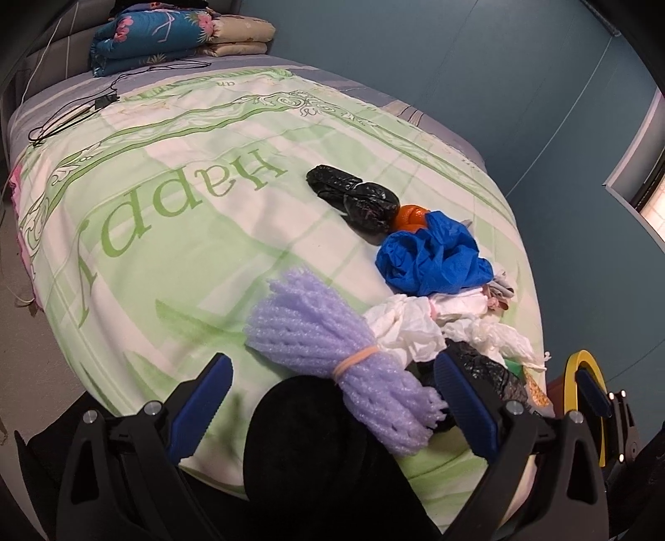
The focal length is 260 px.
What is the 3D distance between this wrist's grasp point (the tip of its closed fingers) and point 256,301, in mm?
74

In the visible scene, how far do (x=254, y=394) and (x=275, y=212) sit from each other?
162mm

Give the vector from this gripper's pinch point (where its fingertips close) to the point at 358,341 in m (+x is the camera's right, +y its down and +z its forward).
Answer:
(0.013, -0.004, 0.001)

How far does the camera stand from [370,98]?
99.2 centimetres

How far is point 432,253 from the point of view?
0.206 m

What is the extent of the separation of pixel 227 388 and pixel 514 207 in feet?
5.678

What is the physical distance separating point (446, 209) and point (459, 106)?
143.4cm

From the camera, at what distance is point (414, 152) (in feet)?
1.627

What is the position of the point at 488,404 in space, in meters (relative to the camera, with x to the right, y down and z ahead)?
(0.053, 0.041, 0.067)

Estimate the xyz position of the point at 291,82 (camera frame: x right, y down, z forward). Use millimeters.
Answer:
(-128, -627, 614)

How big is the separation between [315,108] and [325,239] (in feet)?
1.451

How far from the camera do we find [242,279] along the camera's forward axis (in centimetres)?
18.3

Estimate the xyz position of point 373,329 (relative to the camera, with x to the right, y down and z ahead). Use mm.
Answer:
(25, 29, 155)

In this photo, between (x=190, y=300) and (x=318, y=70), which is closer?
(x=190, y=300)

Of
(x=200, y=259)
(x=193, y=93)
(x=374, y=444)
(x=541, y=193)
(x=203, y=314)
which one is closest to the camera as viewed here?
(x=374, y=444)

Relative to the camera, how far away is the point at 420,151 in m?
0.512

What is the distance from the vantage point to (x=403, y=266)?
20.8 centimetres

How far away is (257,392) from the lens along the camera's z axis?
0.463 feet

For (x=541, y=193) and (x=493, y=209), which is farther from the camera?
(x=541, y=193)

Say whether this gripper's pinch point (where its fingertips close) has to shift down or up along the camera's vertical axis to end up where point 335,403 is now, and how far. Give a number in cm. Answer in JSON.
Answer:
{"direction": "down", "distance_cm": 3.3}

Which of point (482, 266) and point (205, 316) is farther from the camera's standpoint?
point (482, 266)

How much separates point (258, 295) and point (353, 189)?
5.82 inches

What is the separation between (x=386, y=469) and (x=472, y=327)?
0.115m

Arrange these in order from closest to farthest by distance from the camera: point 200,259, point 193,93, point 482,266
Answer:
point 200,259
point 482,266
point 193,93

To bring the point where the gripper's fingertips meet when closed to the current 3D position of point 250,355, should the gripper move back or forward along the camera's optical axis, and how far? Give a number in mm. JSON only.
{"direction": "forward", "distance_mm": 23}

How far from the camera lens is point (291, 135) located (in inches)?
14.25

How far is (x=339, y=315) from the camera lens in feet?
0.458
